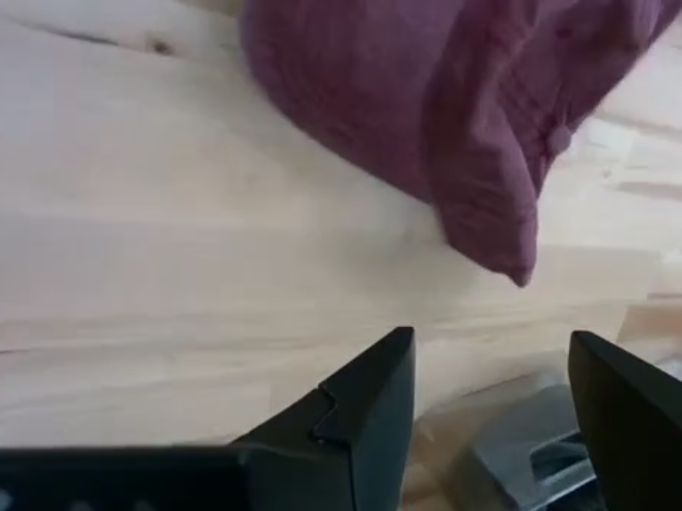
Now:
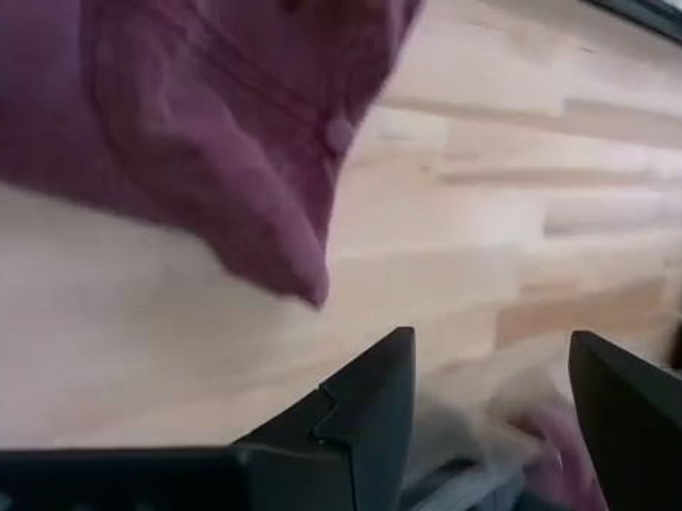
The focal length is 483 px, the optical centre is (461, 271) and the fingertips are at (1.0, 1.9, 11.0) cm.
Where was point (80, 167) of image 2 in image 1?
[394, 147]
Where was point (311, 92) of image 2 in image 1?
[543, 98]
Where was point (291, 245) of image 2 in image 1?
[527, 235]
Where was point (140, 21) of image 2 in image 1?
[492, 49]
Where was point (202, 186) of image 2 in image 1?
[480, 178]
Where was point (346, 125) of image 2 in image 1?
[567, 131]
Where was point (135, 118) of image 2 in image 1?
[462, 121]
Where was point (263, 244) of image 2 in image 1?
[504, 230]
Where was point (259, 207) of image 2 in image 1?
[519, 202]
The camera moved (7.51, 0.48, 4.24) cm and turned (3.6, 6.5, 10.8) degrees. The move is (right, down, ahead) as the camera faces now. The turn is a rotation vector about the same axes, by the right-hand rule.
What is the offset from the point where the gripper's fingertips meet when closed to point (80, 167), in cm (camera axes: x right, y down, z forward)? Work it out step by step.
Match in image 1: (394, 147)
Lens distortion: small
With the camera's turn undone = (394, 147) rotated by (-3.6, -6.5, -10.8) degrees = (319, 196)
Disparity in x = 319 - 80 = 239 px
Pixels from centre = 319 - 461 = -142 px
Depth = (focal length * move right - pixels from centre * move ahead) / disparity = (483 * 7.51 - (-142) * 4.24) / 239 = (3627.33 - (-602.08)) / 239 = 4229.41 / 239 = 17.7 cm
Right of the camera: about -14.1 cm
Down from the camera: about -3.9 cm
Offset = (right, down, depth) - fingertips = (-14.1, -3.9, 17.7) - (1.0, 1.9, 11.0) = (-15.1, -5.8, 6.7) cm
Between the fingers? no
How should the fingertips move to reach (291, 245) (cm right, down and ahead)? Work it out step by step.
Match in image 1: (527, 235)
Lens distortion: small
With the camera's turn undone = (527, 235) rotated by (-3.6, -6.5, -10.8) degrees = (467, 259)
Disparity in x = 467 - 291 = 176 px
Pixels from centre = 467 - 461 = 6 px
Depth = (focal length * move right - pixels from centre * move ahead) / disparity = (483 * 7.51 - 6 * 4.24) / 176 = (3627.33 - 25.44) / 176 = 3601.89 / 176 = 20.5 cm
Right of the camera = (x - centre x) * depth / focal length = (291 - 461) * 20.5 / 483 = -7.2 cm
Down from the camera = (y - centre y) * depth / focal length = (245 - 271) * 20.5 / 483 = -1.1 cm
Offset = (right, down, depth) - fingertips = (-7.2, -1.1, 20.5) - (1.0, 1.9, 11.0) = (-8.2, -3.0, 9.5) cm
Between the fingers? no
